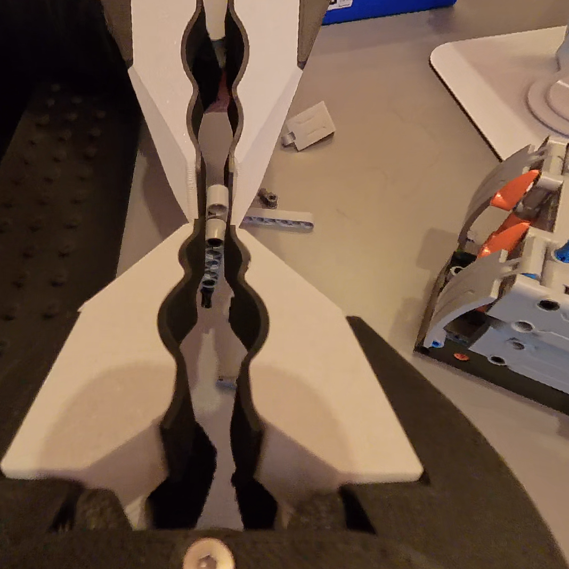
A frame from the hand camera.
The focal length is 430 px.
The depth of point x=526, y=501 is 6.8 centimetres.
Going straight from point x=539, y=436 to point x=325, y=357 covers 19.4 centimetres.
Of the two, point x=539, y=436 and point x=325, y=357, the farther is point x=539, y=436.
